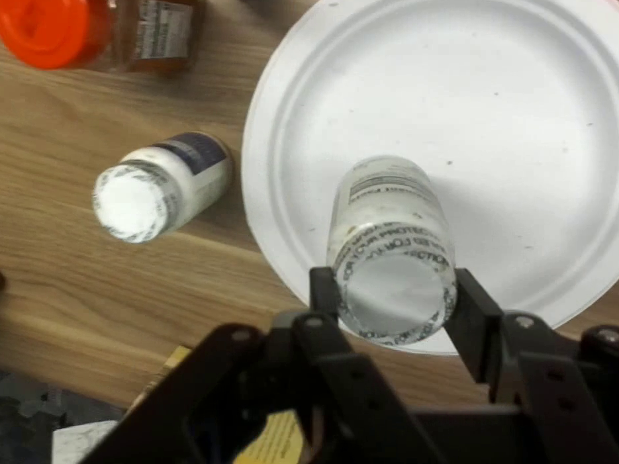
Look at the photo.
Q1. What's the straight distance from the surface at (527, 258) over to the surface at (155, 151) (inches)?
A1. 8.5 in

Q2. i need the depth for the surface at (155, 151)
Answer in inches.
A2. 9.7 in

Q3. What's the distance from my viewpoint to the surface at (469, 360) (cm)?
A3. 14.5 cm

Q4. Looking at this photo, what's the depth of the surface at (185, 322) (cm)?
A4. 35.7 cm

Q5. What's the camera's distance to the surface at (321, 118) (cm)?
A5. 26.8 cm

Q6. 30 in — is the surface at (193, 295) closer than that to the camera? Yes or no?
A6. yes

